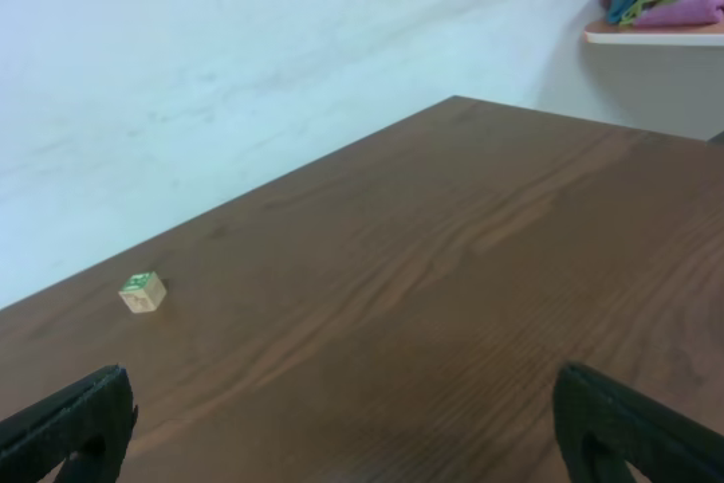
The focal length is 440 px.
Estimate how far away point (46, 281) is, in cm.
59.5
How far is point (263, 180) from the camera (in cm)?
67.7
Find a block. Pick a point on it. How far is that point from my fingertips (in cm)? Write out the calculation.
Where the fingertips would meet: pixel (335, 399), depth ~ 9.5 cm
Block: pixel (142, 293), depth ~ 44.3 cm
Forward = object depth - fingertip depth = 44.3 - 9.5 = 34.8 cm
Right of the fingertips ~ -19.7 cm
Down from the fingertips ~ 2.0 cm
Straight-line distance = sqrt(forward**2 + right**2 + down**2) = sqrt(34.8**2 + (-19.7)**2 + 2.0**2) = 40.0 cm
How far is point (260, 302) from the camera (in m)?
0.419
